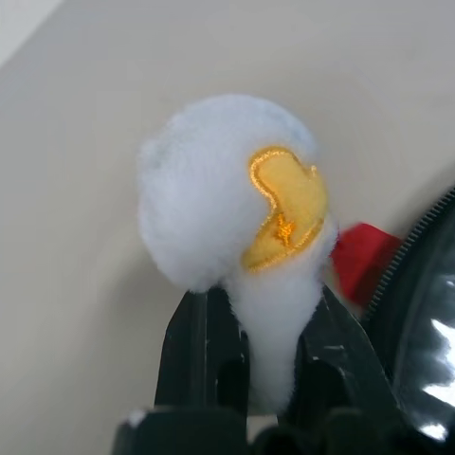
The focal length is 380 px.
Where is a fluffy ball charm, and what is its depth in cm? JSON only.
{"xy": [233, 213], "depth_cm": 6.9}
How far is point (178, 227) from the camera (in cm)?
7.0
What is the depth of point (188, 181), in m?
0.070
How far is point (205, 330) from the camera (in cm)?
6.3
